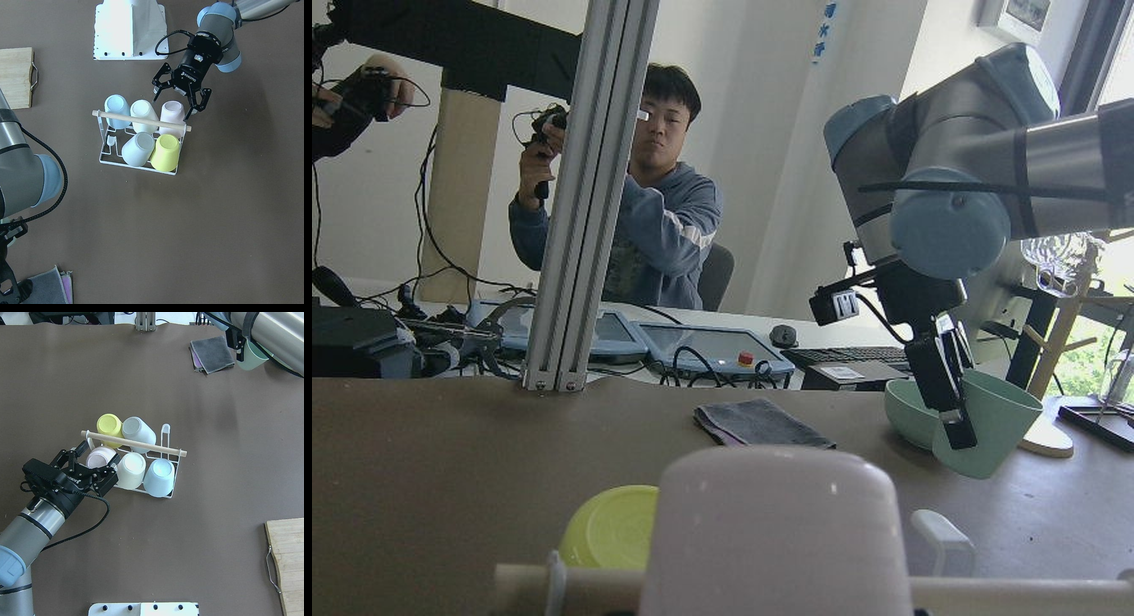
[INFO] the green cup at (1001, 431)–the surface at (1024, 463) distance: 0.328 m
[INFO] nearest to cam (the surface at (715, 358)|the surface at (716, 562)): the surface at (716, 562)
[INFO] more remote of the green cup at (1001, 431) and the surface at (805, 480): the green cup at (1001, 431)
